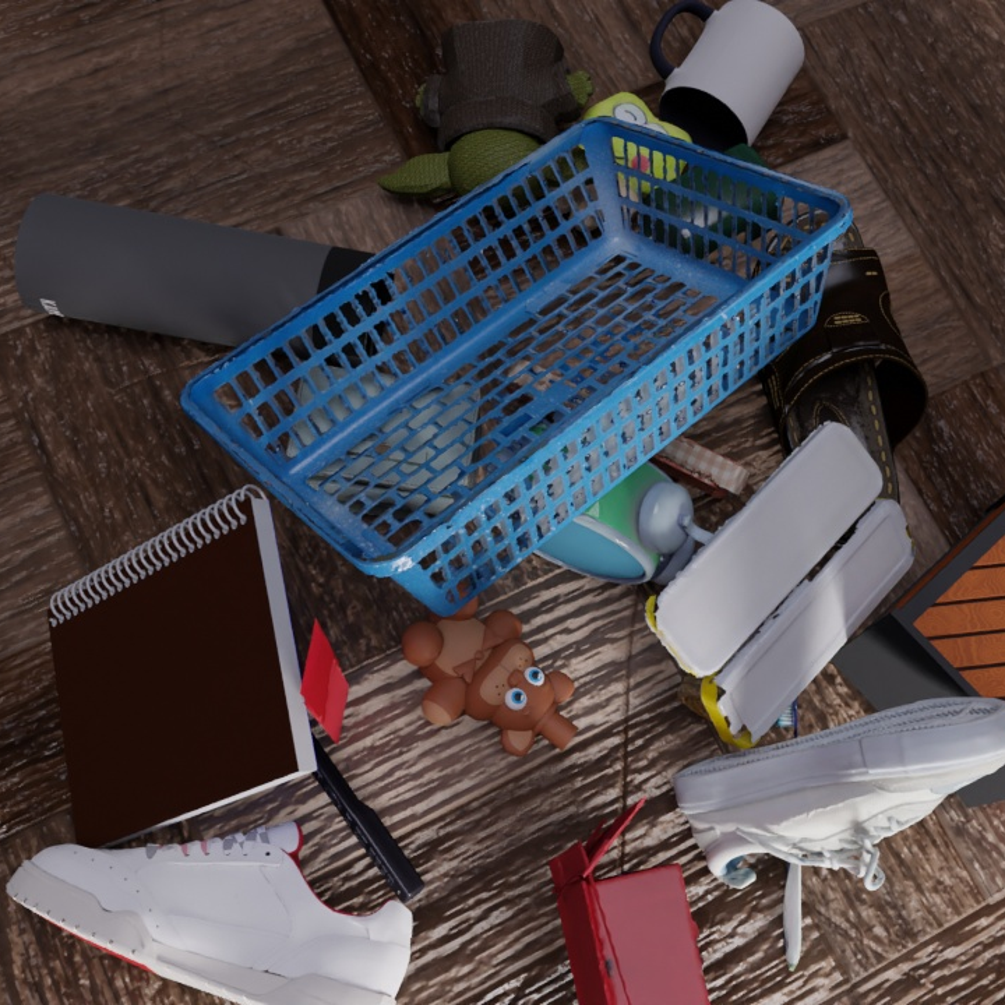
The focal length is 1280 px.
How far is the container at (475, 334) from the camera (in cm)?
79.9
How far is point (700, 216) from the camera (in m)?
0.94
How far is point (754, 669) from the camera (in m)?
0.84
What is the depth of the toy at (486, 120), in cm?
96.6
